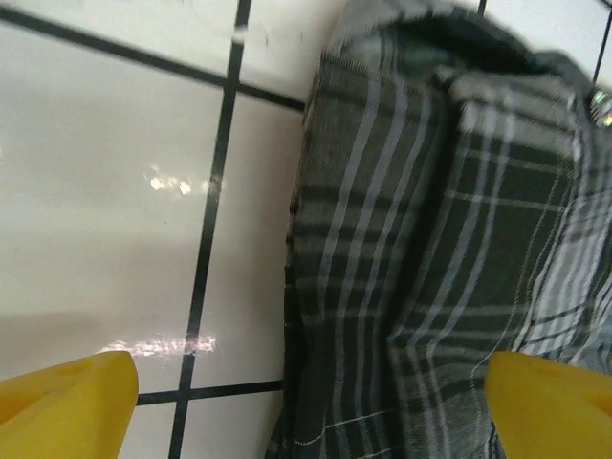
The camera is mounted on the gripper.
How far does the surface at (16, 224) lie from the point of view of this shot (centimetres)?
=> 9.3 centimetres
Depth of the surface at (537, 429) from the viewer (centimetres)?
=> 7.5 centimetres
What is the depth value of the surface at (344, 70) (centimetres)?
=> 9.8 centimetres
Next: the surface at (115, 81) or the surface at (273, 159), which is closer to the camera?
=> the surface at (115, 81)
Guess how far the surface at (305, 213) is from the lens. Measure in centimetres.
=> 10.7 centimetres
I need to know if the surface at (77, 304) is closer than 20 centimetres to the camera.
=> yes
